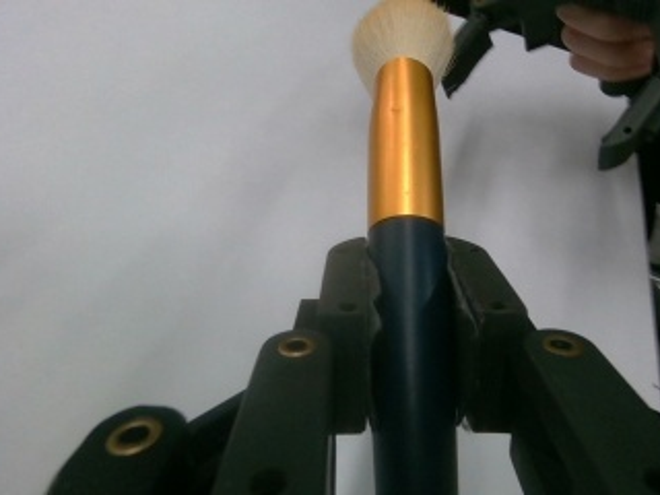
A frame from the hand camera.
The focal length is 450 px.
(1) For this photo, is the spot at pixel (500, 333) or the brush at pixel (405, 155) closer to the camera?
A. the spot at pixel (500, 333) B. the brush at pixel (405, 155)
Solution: A.
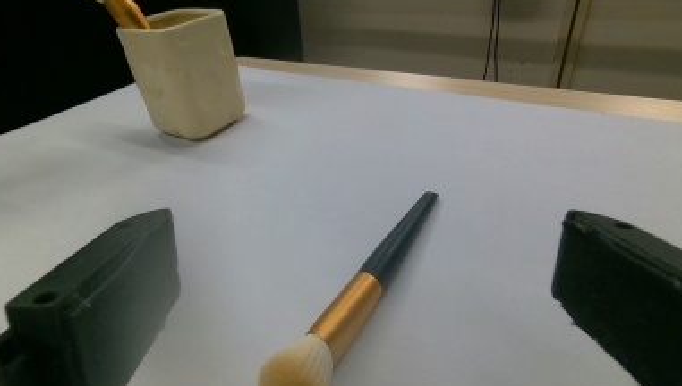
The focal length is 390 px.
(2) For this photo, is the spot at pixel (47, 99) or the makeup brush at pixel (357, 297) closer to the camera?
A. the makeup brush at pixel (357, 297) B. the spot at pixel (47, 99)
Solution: A.
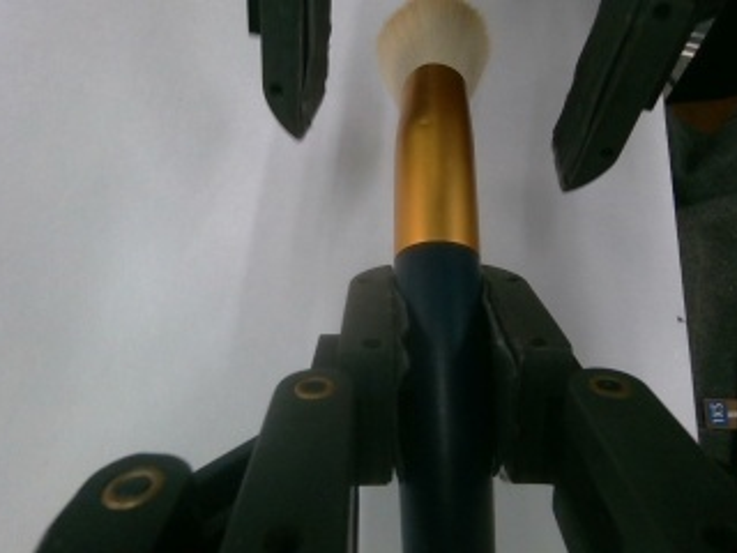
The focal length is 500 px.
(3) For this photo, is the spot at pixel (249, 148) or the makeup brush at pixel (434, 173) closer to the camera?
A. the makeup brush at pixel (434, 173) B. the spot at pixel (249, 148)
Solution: A.
